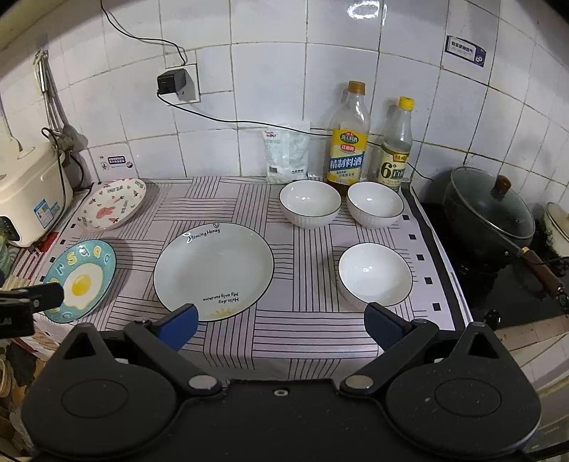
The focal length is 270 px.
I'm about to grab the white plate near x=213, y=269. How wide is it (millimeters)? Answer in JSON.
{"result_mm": 212}
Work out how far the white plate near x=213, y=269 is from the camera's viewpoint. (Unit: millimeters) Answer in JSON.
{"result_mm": 470}
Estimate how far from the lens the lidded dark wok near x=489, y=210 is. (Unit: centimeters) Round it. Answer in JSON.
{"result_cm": 54}
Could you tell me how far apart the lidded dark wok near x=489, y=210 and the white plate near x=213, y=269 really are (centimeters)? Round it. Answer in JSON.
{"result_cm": 70}
